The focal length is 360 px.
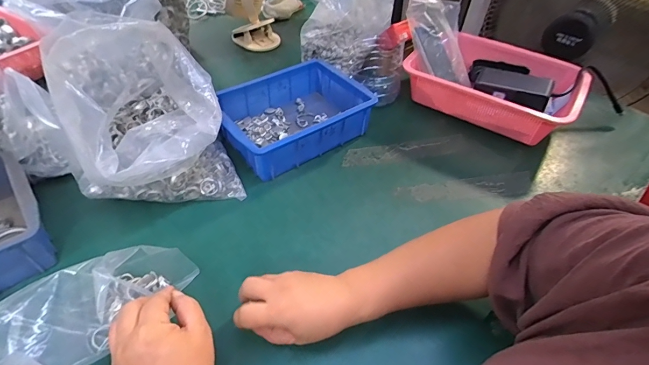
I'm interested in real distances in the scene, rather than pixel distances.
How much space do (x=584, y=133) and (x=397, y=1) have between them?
459mm

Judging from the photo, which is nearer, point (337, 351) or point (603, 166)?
point (337, 351)

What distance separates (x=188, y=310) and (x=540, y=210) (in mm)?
335

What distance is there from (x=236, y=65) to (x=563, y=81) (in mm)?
672

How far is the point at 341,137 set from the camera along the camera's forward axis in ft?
2.005

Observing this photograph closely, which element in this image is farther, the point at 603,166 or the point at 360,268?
the point at 603,166

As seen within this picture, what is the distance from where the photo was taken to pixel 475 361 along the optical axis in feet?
1.264

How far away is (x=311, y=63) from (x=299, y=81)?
1.62 inches

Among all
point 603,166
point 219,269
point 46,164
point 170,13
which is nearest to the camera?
point 219,269

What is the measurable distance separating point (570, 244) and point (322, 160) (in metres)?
0.379

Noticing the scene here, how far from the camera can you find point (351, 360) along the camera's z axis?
1.233 feet

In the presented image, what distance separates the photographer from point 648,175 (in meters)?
0.613

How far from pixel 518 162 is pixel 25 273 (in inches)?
28.64

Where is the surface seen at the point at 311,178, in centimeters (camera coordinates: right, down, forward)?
(-2.1, -0.6, 56.9)

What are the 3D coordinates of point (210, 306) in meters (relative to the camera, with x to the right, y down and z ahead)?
(-0.133, 0.144, 0.413)

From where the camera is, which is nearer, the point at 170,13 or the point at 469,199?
the point at 469,199

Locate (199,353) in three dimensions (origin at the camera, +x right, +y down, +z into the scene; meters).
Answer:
(-0.105, 0.144, 0.299)

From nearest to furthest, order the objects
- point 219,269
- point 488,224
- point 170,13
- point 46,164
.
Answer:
1. point 488,224
2. point 219,269
3. point 46,164
4. point 170,13

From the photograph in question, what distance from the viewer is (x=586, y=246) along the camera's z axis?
0.278 metres

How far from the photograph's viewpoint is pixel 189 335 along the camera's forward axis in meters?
0.303

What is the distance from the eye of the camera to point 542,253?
0.312 m

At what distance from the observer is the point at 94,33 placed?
0.416m

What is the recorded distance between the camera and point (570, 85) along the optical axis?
682 millimetres
